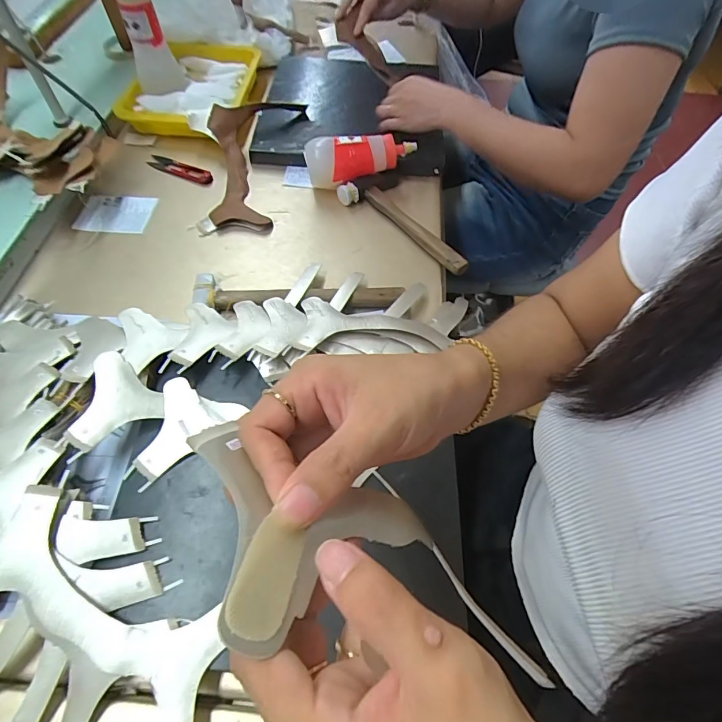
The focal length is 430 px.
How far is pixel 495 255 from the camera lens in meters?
0.762

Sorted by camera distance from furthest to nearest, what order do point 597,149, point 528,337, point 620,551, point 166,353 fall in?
point 597,149 > point 166,353 > point 528,337 > point 620,551

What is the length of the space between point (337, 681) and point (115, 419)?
0.331 meters

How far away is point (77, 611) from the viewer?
1.048ft

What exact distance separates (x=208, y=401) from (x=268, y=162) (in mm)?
414

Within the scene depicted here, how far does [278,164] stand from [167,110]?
0.196 metres

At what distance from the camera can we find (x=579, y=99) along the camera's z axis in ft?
1.725

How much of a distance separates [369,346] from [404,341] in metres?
0.037

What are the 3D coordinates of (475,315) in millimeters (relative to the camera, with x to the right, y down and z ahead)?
(321, -129, 1194)

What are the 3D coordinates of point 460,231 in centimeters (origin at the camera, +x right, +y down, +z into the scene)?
(17.8, -23.2, 76.3)

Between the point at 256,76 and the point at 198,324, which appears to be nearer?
the point at 198,324

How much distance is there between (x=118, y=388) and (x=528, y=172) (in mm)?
557

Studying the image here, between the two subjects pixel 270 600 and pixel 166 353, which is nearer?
pixel 270 600

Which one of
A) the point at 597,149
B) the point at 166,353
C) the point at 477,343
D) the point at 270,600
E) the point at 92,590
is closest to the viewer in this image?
the point at 270,600

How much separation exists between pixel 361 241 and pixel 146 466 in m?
0.382

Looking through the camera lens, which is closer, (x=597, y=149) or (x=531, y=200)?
(x=597, y=149)

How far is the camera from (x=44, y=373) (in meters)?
0.414

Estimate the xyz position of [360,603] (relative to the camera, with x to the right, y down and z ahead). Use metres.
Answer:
(0.000, 0.078, 0.137)

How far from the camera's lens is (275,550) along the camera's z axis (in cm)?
15.8

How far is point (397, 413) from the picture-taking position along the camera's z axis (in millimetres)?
186

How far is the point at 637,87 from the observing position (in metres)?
0.495

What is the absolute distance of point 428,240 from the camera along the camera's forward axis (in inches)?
22.20

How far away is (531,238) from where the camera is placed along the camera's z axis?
2.413ft
